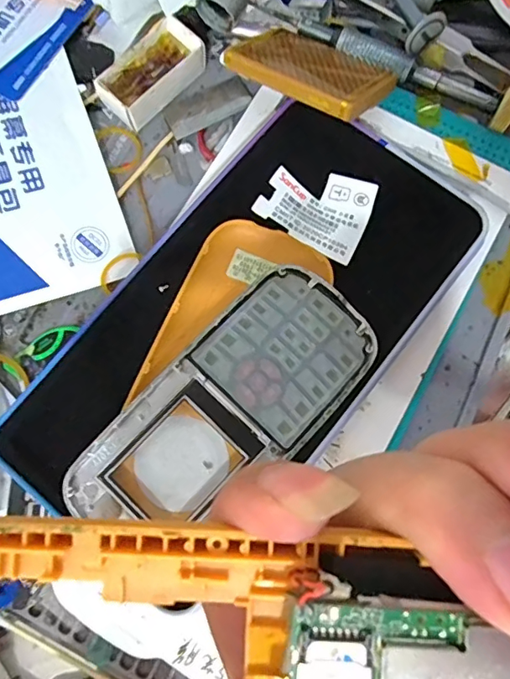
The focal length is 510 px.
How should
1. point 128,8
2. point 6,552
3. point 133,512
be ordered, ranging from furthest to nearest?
point 128,8 > point 133,512 > point 6,552

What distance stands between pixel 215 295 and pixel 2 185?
0.104 m

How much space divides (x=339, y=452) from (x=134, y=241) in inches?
4.83

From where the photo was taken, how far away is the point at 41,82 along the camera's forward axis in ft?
0.740

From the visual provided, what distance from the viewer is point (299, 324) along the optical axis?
0.616 ft

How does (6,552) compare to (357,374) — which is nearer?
(6,552)

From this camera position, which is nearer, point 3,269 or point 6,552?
point 6,552

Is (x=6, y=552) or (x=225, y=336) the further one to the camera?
(x=225, y=336)

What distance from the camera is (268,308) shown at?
189 millimetres

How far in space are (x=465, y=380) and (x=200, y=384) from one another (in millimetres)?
107

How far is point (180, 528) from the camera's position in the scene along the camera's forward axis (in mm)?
88

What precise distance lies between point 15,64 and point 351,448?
0.717 ft

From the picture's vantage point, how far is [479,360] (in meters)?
0.207

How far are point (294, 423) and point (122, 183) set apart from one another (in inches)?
5.27

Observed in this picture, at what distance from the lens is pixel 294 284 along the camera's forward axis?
0.190 metres

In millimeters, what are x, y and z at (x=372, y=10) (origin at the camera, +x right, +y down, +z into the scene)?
(52, -146, 226)

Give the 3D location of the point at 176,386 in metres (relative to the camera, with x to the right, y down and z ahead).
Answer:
(-0.028, 0.017, 0.182)

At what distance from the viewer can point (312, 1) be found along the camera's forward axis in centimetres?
23.8

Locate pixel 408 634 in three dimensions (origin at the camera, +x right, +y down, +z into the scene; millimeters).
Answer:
(24, 46, 79)

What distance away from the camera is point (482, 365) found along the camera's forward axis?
0.676 ft

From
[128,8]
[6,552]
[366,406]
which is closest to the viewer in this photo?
[6,552]

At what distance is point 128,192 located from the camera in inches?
8.97

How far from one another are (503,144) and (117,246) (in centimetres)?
17.2
